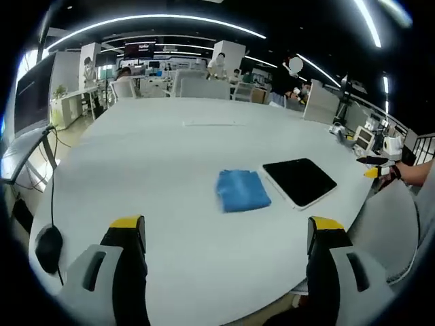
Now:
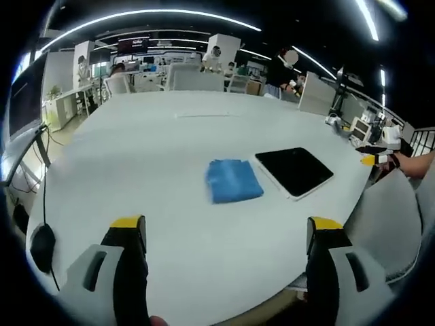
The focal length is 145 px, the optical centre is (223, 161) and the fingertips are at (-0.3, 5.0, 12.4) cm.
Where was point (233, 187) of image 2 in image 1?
[243, 196]
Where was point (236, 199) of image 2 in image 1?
[244, 208]
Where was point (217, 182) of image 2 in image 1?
[227, 192]
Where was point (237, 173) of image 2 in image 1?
[246, 183]
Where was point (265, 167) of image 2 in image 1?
[272, 177]
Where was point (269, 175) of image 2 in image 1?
[276, 185]
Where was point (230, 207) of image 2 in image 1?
[239, 216]
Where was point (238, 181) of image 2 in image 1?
[247, 191]
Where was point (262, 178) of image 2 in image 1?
[269, 188]
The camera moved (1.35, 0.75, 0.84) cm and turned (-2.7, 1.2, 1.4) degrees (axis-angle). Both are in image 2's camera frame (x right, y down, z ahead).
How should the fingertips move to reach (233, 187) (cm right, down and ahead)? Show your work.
Match in image 1: (243, 196)
Lens distortion: small
Without the rotation = (243, 196) rotated by (2.7, -1.2, -1.4) degrees = (240, 188)
Parallax in x = 240 - 233 = 7 px, too small to triangulate
Estimated depth ≈ 25.7 cm
Right of the camera ≈ 1.9 cm
Down from the camera ≈ 4.7 cm
Offset = (right, down, depth) - fingertips = (1.9, 4.7, 25.7) - (-0.3, 5.0, 12.4) = (2.2, -0.3, 13.3) cm
Would closing now pinch that exact spot? no
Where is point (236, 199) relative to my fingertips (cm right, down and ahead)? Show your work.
Match in image 1: (244, 208)
Lens distortion: small
Without the rotation = (244, 208) rotated by (2.7, -1.2, -1.4) degrees = (242, 200)
Parallax in x = 242 - 236 = 6 px, too small to triangulate
Estimated depth ≈ 25.0 cm
Right of the camera ≈ 2.3 cm
Down from the camera ≈ 6.8 cm
Offset = (right, down, depth) - fingertips = (2.3, 6.8, 25.0) - (-0.3, 5.0, 12.4) = (2.6, 1.8, 12.6) cm
Would closing now pinch that exact spot? no
